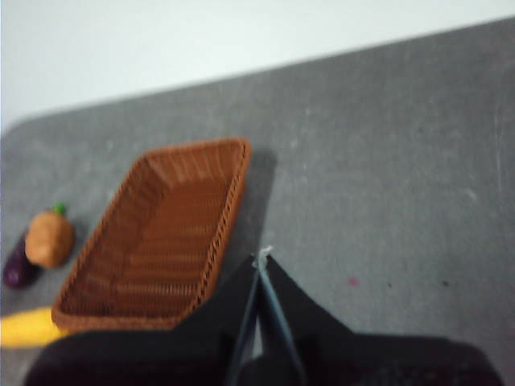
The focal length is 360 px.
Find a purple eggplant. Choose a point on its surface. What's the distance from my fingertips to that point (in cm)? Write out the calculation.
Where the fingertips would meet: at (263, 261), depth ~ 13.4 cm
Purple eggplant: at (20, 273), depth ~ 51.5 cm
Forward = object depth - fingertip depth = 51.5 - 13.4 = 38.1 cm
Right of the fingertips ~ -34.4 cm
Down from the fingertips ~ 8.9 cm
Straight-line distance = sqrt(forward**2 + right**2 + down**2) = sqrt(38.1**2 + (-34.4)**2 + 8.9**2) = 52.1 cm
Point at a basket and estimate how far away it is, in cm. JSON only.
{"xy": [146, 269], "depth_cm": 48.4}
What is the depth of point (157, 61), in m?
0.813
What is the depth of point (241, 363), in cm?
8.7
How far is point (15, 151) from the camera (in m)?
0.857
